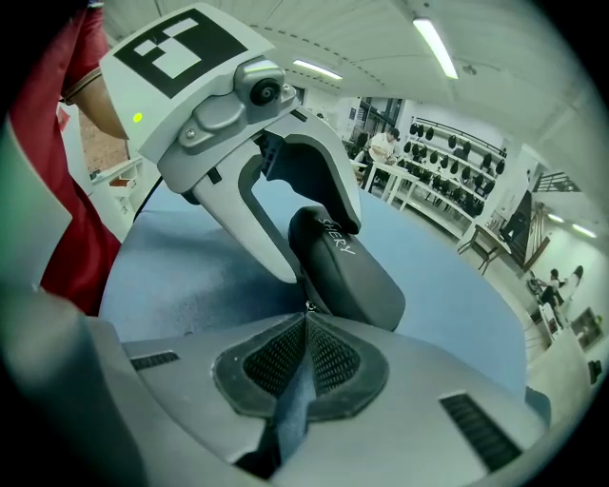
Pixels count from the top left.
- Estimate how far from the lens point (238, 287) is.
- 138 millimeters
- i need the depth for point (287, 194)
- 332 millimeters
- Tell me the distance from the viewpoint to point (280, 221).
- 243 millimeters
